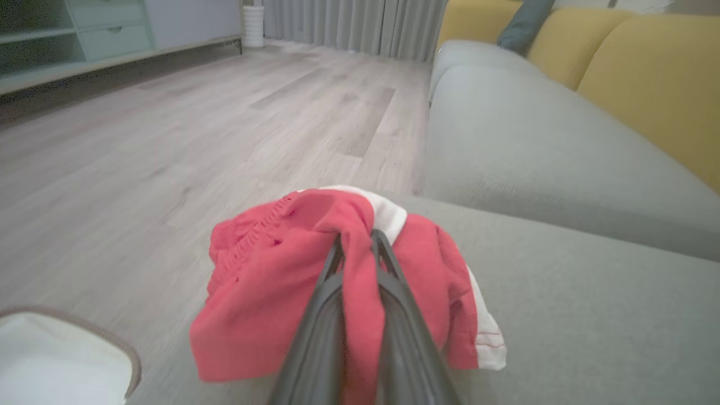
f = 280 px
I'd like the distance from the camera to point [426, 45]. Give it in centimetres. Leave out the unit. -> 309.2
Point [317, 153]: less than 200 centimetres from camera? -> yes
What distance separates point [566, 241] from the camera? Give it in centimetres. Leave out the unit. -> 30.1
